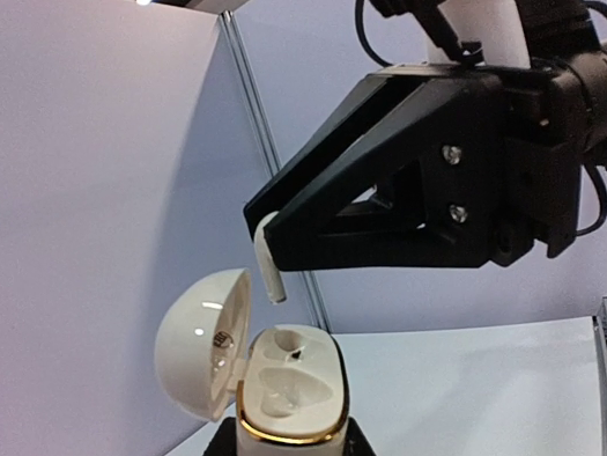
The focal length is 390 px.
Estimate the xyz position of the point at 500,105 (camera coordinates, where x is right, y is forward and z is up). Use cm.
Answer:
(6.2, 10.9, 3.8)

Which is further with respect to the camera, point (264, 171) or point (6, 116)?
point (264, 171)

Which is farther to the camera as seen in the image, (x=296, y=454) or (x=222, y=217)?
(x=222, y=217)

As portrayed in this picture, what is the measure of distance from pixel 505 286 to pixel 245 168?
68.0 cm

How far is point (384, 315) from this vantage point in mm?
979

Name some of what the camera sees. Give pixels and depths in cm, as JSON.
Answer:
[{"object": "white charging case", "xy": [288, 417], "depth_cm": 7.3}]

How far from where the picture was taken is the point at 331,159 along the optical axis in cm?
14.0

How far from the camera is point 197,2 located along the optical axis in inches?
105.79

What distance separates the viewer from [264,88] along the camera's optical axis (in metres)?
1.003

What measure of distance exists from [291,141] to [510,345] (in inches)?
27.81

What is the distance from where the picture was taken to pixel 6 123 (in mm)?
506

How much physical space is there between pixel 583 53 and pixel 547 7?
35 millimetres

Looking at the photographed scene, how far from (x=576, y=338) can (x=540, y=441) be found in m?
0.274

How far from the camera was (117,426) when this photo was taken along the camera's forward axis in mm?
579

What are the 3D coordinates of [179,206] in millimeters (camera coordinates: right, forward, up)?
(-256, 787, 45)

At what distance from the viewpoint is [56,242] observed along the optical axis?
1.842 ft

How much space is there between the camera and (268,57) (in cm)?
97.0

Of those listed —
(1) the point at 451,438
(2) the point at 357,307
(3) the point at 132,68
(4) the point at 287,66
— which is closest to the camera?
(1) the point at 451,438
